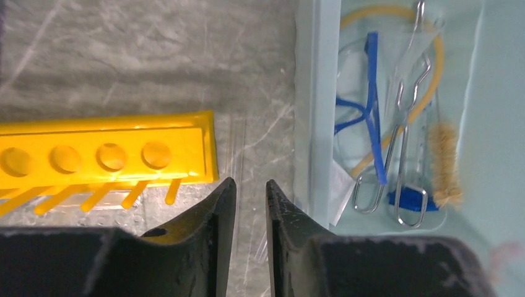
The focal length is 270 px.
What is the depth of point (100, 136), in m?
0.187
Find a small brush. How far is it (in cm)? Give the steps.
Pixel: (447, 180)
Opposite edges: (430, 150), (455, 148)
Apparent size = √((455 − 430)² + (150 − 148)²) = 25 px
True size ≈ 3.1 cm
Depth = focal length × true size / apparent size = 270 × 3.1 / 25 = 33.5 cm
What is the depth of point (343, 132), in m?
0.308
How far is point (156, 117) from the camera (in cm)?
26.3
